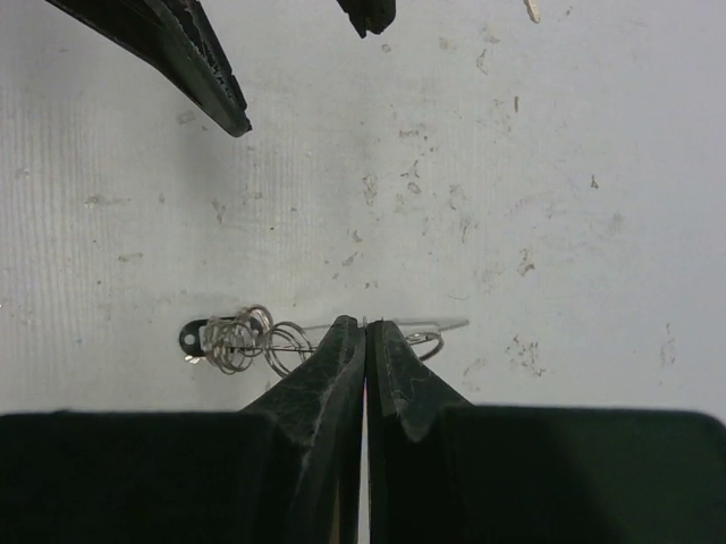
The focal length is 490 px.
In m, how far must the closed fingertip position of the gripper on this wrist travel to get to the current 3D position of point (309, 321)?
0.17

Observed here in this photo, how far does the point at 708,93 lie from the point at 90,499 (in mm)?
557

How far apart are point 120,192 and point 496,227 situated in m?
0.25

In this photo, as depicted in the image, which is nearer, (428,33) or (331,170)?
(331,170)

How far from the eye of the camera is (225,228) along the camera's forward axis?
30.4cm

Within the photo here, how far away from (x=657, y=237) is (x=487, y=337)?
0.613 ft

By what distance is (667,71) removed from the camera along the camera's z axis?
16.73 inches

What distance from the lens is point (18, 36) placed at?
27.5 centimetres

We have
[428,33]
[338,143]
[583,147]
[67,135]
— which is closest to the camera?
[67,135]

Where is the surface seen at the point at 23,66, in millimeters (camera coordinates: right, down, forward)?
(-189, -115, 275)

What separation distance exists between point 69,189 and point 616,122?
0.41 meters

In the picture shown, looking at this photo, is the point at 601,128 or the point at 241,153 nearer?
the point at 241,153

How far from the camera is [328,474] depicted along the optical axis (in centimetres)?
7.4

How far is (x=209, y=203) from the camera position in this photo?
0.30 m

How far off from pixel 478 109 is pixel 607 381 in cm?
23.8

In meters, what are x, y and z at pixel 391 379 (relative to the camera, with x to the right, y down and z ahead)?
(0.006, 0.021, 0.096)

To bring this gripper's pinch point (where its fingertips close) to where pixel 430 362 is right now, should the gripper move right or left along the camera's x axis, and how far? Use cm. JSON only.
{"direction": "right", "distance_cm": 4.7}

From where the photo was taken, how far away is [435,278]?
13.63 inches

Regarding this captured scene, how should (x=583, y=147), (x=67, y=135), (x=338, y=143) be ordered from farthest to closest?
(x=583, y=147)
(x=338, y=143)
(x=67, y=135)

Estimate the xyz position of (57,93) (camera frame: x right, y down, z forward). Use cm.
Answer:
(-17.3, -10.1, 28.0)

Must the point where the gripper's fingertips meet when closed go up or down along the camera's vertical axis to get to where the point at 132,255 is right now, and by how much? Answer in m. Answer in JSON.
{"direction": "up", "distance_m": 0.028}

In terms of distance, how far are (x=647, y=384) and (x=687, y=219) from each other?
151mm

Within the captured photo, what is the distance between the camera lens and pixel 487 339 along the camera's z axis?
35.7 cm

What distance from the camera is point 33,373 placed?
0.27 meters

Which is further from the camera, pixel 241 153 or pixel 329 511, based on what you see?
pixel 241 153

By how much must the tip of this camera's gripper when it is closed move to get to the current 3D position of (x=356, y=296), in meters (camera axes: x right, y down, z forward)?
(-0.004, -0.002, 0.179)

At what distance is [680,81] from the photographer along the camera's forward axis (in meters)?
0.43
